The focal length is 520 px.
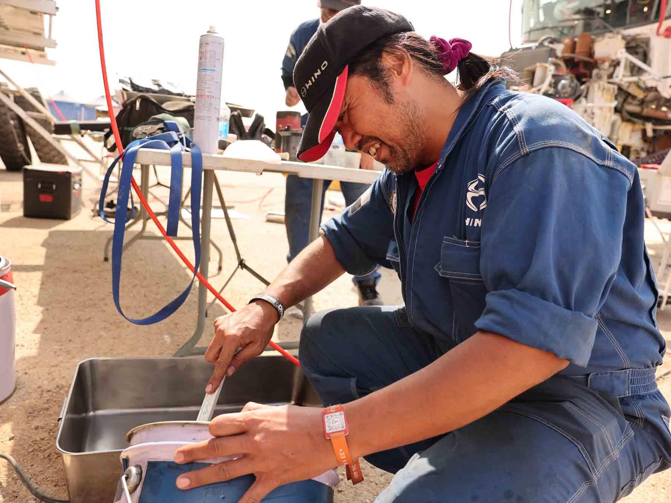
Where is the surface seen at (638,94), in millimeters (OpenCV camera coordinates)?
(4467, -2323, 7710)

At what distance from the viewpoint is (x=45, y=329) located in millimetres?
2358

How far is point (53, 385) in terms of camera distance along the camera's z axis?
1.89m

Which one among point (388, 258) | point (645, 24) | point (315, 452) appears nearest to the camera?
point (315, 452)

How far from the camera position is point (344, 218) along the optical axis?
1.55 metres

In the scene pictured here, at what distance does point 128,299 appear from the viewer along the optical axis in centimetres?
288

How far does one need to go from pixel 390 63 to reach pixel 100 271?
2720 mm

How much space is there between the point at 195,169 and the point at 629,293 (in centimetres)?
129

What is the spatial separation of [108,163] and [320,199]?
4510 millimetres

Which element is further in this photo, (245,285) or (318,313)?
(245,285)

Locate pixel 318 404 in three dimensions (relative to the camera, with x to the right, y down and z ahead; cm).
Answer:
(-6, 50, 171)

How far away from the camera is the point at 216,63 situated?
71.4 inches

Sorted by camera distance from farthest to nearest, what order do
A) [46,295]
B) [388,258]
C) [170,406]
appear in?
[46,295]
[170,406]
[388,258]

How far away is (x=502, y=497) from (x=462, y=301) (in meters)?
0.34

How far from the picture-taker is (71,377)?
6.44 feet

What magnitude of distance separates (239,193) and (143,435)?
647 centimetres

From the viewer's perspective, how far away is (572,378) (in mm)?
986

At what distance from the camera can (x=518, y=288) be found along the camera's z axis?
801mm

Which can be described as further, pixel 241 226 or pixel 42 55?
pixel 42 55

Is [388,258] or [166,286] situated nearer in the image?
[388,258]

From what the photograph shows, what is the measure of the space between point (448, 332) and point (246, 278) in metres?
2.45

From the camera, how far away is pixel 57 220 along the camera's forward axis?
4593 mm

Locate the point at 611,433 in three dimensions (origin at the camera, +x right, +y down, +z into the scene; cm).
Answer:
(50, 33, 95)
